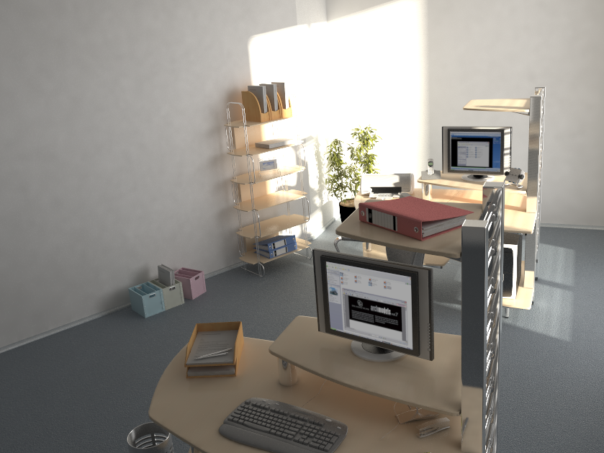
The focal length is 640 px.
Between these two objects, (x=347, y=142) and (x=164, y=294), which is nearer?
(x=164, y=294)

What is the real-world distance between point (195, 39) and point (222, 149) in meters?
0.98

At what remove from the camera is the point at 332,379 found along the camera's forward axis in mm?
2477

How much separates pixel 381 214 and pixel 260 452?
97 centimetres

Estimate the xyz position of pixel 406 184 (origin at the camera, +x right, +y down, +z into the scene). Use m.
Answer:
(0.86, -0.35, 5.30)

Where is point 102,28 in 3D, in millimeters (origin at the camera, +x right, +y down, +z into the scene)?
(-1521, -1510, 4801)

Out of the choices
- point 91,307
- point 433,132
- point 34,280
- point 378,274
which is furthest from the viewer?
point 433,132

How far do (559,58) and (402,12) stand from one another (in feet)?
5.07

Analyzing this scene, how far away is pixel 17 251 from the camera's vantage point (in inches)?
185

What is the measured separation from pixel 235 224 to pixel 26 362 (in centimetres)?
221

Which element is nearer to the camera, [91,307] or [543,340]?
[543,340]

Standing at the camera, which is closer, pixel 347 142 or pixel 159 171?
pixel 159 171

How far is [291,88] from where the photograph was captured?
610 cm

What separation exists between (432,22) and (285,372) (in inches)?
183

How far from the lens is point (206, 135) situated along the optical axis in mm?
5587

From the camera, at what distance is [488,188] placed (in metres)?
2.40

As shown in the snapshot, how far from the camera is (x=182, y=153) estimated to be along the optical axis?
5.47 metres

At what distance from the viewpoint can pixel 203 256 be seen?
5819 mm

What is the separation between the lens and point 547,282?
525 cm

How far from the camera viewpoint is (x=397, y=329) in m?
2.49

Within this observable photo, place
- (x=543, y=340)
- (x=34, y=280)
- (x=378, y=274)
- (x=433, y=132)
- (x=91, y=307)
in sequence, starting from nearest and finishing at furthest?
(x=378, y=274) < (x=543, y=340) < (x=34, y=280) < (x=91, y=307) < (x=433, y=132)

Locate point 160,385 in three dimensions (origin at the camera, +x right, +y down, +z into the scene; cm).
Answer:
(-62, 70, 280)

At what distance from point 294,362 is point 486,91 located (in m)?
4.55
